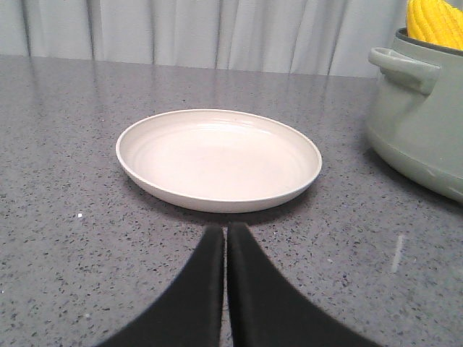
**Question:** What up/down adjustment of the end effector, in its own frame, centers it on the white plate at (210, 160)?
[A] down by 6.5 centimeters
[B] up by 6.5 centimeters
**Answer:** A

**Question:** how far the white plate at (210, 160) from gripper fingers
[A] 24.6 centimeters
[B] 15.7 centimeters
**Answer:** A

